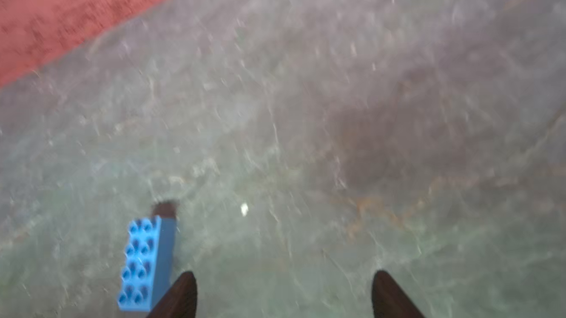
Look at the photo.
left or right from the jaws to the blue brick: Left
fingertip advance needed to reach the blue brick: 10.5 cm
